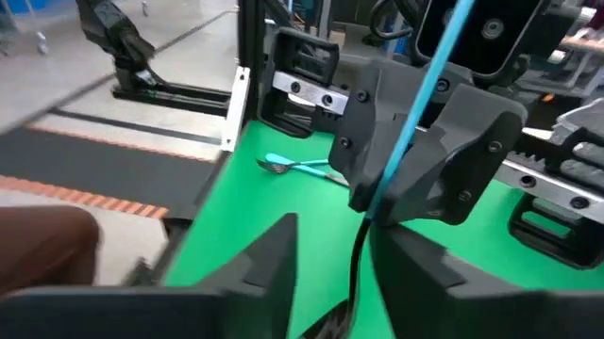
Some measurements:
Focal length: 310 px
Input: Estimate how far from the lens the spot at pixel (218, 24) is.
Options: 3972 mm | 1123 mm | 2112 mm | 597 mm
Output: 3972 mm
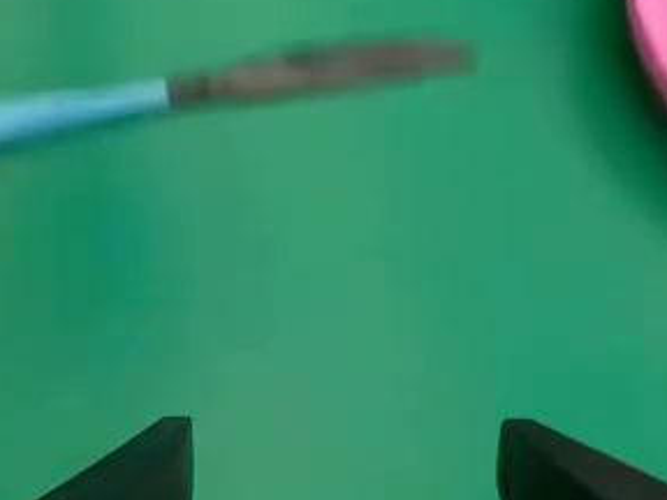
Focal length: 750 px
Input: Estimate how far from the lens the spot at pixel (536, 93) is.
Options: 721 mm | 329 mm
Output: 329 mm
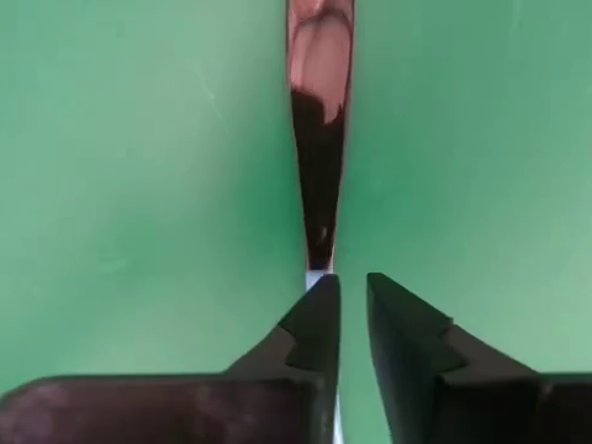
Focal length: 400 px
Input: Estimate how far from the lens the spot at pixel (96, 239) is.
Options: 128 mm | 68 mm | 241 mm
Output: 128 mm
